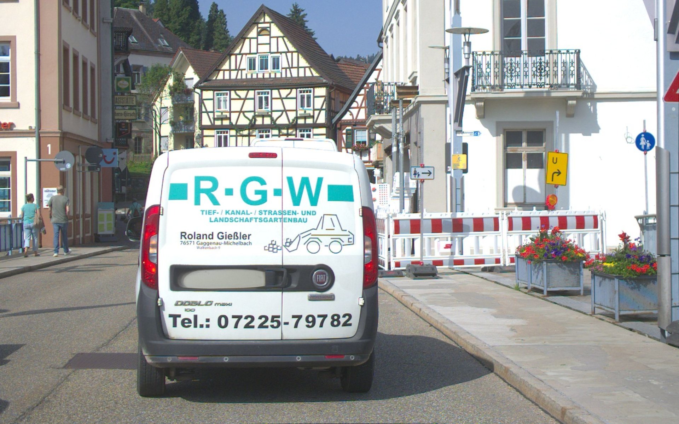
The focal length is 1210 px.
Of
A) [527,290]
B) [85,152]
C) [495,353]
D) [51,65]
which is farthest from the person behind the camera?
[85,152]

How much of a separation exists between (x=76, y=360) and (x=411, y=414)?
391 centimetres

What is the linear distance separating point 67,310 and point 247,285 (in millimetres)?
8141

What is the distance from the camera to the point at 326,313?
8.42 m

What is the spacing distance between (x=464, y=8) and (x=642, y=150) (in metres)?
6.26

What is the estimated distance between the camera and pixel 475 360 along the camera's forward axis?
1110cm

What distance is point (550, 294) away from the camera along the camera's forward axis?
55.4ft

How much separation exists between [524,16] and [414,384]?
81.6 feet

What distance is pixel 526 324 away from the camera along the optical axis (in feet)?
43.3

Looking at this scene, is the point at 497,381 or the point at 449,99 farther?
the point at 449,99

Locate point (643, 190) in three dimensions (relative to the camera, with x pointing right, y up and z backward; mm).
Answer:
(6843, 384, -27107)

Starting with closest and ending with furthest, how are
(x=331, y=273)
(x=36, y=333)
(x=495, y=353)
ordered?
1. (x=331, y=273)
2. (x=495, y=353)
3. (x=36, y=333)

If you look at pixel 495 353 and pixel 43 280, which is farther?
pixel 43 280

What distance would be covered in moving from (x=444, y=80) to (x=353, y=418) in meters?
20.0

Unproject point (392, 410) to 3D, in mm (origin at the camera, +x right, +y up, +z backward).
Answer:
(393, -1436, -8655)

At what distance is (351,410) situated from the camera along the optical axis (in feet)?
28.1

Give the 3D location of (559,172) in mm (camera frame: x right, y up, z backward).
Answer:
(4226, 656, -23059)

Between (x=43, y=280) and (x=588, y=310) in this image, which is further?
(x=43, y=280)

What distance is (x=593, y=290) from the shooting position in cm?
1622

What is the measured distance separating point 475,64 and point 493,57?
431 millimetres

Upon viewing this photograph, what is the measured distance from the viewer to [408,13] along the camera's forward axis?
34685 mm

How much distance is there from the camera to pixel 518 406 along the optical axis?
875cm

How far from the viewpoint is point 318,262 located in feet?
27.5
